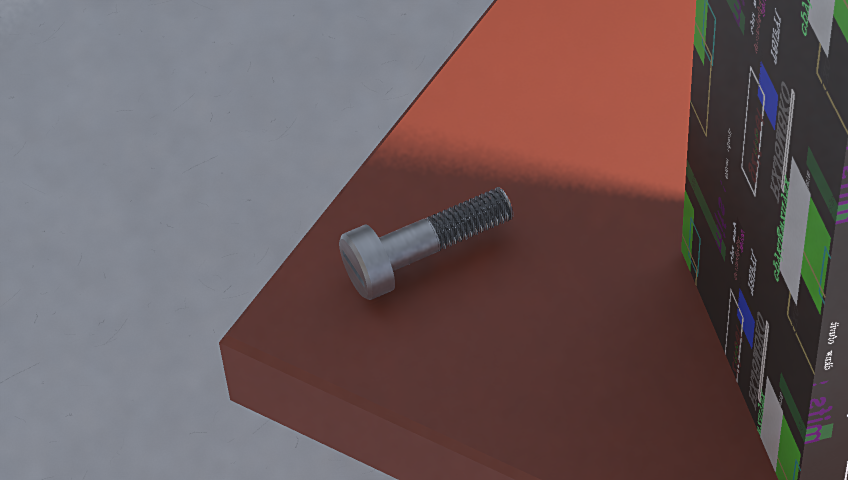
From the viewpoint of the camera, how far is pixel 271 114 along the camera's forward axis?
59.65 inches

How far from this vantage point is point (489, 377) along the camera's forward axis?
22.59 inches

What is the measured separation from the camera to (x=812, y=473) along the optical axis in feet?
1.733

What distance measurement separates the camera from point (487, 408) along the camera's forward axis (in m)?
0.568

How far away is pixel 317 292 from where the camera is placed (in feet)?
1.952

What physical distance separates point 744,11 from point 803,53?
38mm

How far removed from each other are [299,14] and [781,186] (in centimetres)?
111.0

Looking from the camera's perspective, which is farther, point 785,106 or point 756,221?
point 756,221

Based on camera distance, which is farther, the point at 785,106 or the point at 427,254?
the point at 427,254

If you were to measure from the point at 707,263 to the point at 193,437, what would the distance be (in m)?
0.810

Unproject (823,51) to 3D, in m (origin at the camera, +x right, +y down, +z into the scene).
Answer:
(0.079, -0.037, 0.440)

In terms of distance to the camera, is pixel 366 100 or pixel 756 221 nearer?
pixel 756 221

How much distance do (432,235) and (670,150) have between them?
7.8cm

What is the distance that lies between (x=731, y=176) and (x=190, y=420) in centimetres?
86.1

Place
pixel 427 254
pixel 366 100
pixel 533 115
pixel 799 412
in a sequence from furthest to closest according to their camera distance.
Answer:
pixel 366 100 > pixel 533 115 > pixel 427 254 > pixel 799 412

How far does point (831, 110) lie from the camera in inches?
17.45

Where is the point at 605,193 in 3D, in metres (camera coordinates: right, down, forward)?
(0.050, -0.013, 0.612)

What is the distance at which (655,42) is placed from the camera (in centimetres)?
64.9

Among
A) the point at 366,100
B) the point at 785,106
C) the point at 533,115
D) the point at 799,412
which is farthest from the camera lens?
the point at 366,100

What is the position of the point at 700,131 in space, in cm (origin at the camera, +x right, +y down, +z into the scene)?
(6.8, -2.7, 54.9)

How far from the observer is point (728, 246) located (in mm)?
547

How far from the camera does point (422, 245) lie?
588 millimetres

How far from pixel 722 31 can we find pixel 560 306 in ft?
0.351
